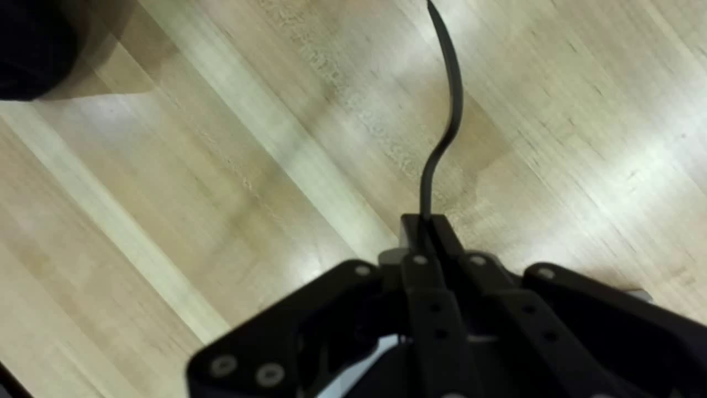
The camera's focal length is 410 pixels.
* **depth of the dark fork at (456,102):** 204 millimeters
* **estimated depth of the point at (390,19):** 205 millimeters
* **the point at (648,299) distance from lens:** 209 millimeters
